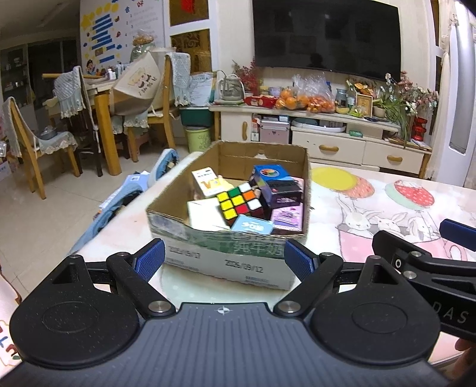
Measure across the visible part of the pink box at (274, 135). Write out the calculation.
Real span ≈ 19.8 cm
Edge pixels: (259, 135), (288, 136)
Span in pixels = √((288 - 259)² + (136 - 135)²) = 29 px
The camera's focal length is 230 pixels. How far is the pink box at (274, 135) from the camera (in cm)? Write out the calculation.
Distance = focal length · real span / span in pixels = 230 · 19.8 / 29 = 157.0 cm
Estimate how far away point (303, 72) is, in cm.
145.6
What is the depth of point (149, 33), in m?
1.574
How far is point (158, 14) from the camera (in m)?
1.462
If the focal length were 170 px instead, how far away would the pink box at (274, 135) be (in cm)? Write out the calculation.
Distance = focal length · real span / span in pixels = 170 · 19.8 / 29 = 116.1 cm
